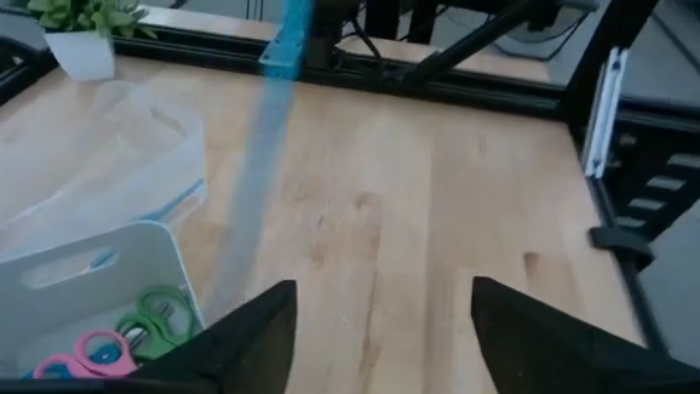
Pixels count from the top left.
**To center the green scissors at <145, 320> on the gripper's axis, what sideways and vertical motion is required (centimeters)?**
16.1 centimeters to the left, 11.5 centimeters down

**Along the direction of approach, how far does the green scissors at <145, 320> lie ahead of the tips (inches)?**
approximately 6.1 inches

